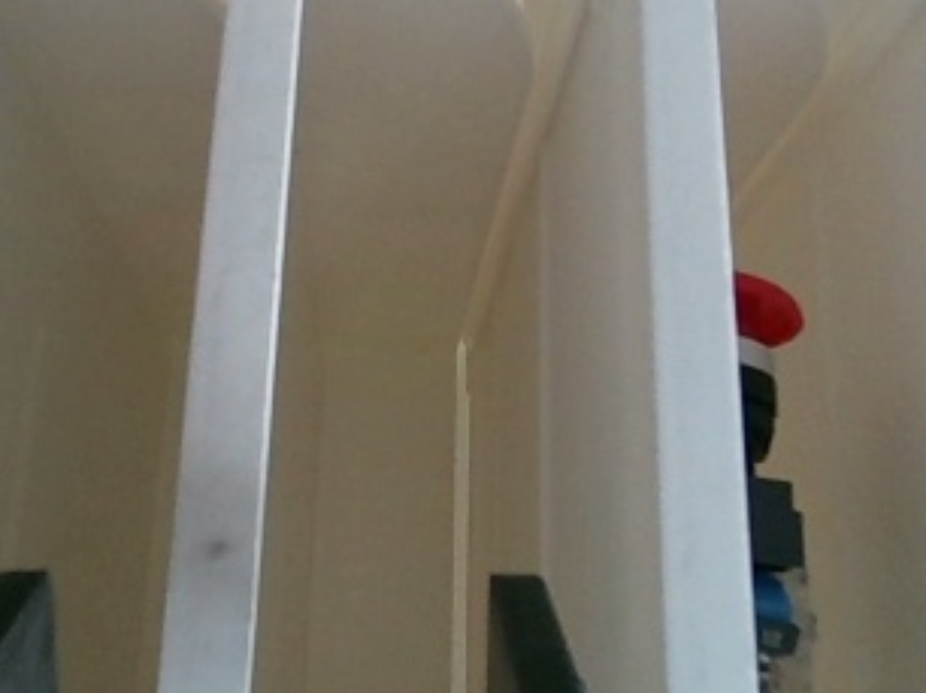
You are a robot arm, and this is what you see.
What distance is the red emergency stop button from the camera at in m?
0.215 metres
